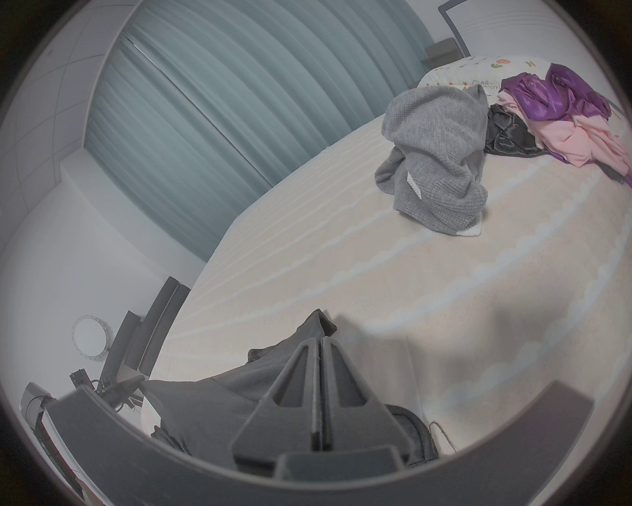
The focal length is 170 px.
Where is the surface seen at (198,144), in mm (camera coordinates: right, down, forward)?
(-1007, -933, 1131)

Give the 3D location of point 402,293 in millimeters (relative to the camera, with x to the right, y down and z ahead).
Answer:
(85, 39, 154)

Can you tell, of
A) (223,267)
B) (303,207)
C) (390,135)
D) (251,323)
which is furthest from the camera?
(223,267)

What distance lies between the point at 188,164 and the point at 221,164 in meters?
0.365

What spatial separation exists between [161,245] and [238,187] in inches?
55.82

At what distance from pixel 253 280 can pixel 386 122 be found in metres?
0.390

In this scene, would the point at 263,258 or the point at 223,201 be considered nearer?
the point at 263,258

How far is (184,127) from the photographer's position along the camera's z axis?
3.322 ft

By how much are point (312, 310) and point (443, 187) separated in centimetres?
20.3

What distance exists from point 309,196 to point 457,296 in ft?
1.480

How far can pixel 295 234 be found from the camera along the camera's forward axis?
385 millimetres

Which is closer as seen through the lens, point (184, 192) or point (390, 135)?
point (390, 135)

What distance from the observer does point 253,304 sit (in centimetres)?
30.6

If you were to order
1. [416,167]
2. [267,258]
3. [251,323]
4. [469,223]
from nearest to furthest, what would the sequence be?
[469,223] < [416,167] < [251,323] < [267,258]

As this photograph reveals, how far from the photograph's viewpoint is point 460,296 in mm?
116

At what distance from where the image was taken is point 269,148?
118.9 centimetres

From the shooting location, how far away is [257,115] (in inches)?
39.87

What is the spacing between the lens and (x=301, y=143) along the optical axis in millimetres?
1161

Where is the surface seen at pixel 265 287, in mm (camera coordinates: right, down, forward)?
(-97, 66, 320)

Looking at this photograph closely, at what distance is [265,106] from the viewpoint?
0.971 metres

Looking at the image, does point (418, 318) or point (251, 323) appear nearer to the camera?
point (418, 318)

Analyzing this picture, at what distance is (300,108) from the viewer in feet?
3.236

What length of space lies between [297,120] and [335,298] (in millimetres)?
1327
